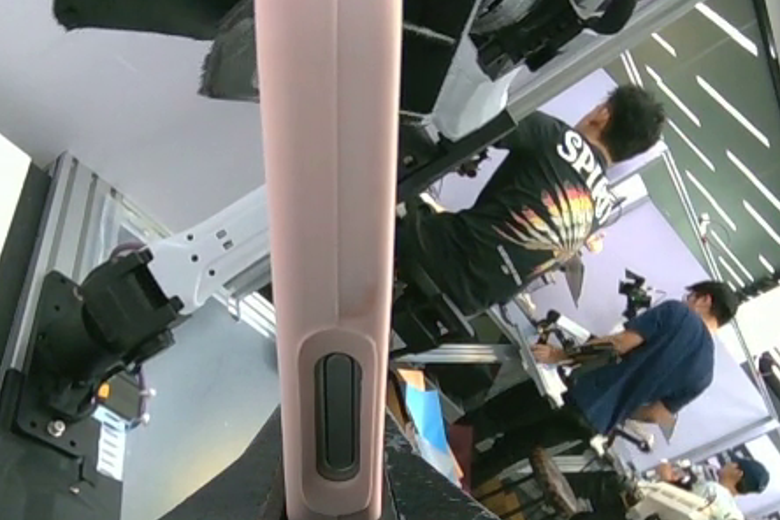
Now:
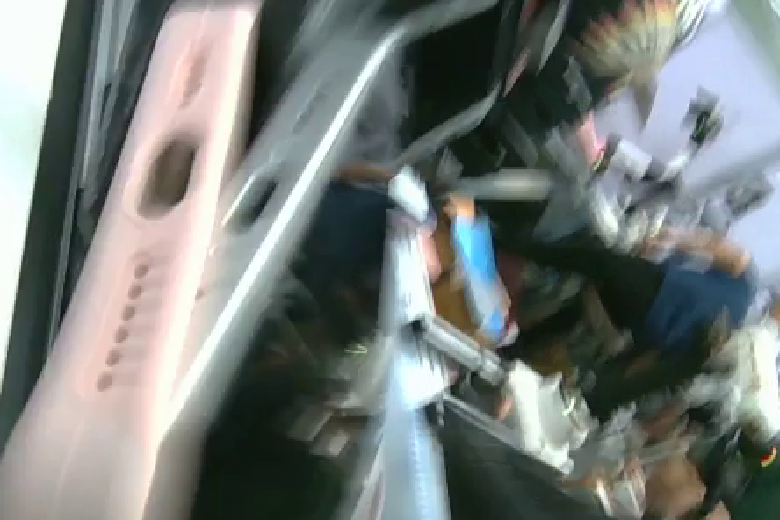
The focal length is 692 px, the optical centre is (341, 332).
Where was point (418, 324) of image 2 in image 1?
hidden
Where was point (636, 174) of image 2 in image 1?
[577, 343]
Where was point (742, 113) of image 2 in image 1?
[668, 291]
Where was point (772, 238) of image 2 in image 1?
[713, 405]
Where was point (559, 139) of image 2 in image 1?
[503, 315]
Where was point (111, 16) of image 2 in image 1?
[58, 217]
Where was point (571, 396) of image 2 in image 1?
out of view
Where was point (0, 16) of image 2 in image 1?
out of view
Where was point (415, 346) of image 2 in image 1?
hidden
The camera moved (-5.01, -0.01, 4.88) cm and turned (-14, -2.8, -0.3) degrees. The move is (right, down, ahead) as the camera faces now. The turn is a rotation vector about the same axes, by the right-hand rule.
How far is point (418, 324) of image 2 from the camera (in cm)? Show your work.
In image 1: hidden, so can't triangulate
Depth by eye ≈ 95.5 cm
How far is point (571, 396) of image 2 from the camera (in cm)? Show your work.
In image 1: out of view, so can't triangulate
Depth by eye ≈ 111.1 cm
